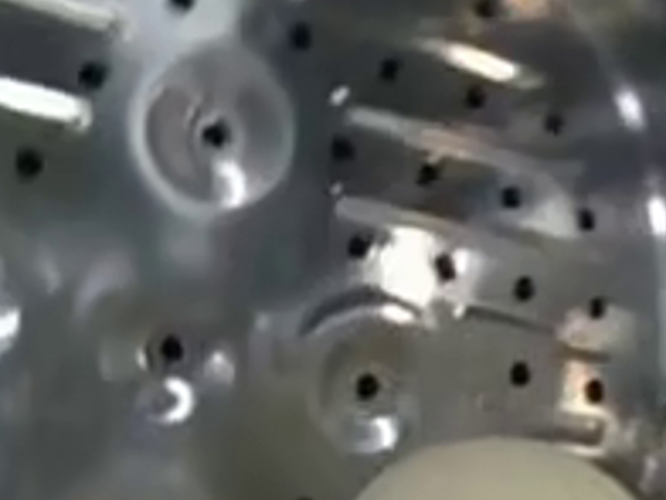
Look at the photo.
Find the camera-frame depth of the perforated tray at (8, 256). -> 10.3 inches
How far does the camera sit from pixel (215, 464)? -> 10.7 inches
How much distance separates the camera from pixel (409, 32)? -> 11.5 inches
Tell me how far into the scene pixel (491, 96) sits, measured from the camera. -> 11.7 inches
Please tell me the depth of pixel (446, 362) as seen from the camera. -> 11.4 inches
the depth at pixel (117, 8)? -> 10.6 inches
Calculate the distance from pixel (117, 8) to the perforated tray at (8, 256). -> 2.4 inches
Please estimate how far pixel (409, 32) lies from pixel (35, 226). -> 4.1 inches
